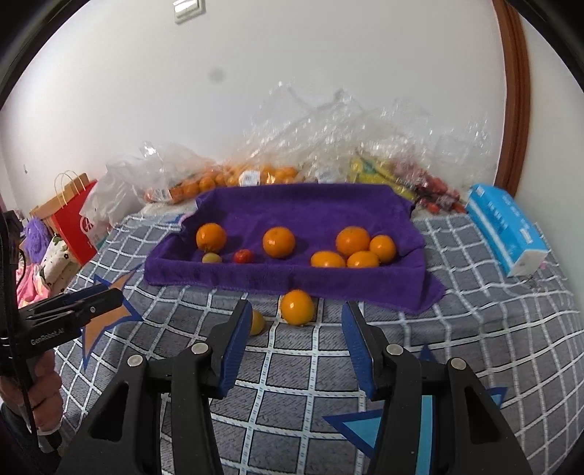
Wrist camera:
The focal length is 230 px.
Input: Report the depth value at the towel at <292, 281>. Measure in centimeters.
Output: roughly 23.2 centimetres
Input: Does the loose orange at <296, 307> fit in 2 centimetres of space side to side? Yes or no?
Output: no
Input: How much distance separates the camera from the loose orange at <296, 307>, in centimeters?
Output: roughly 20.5 centimetres
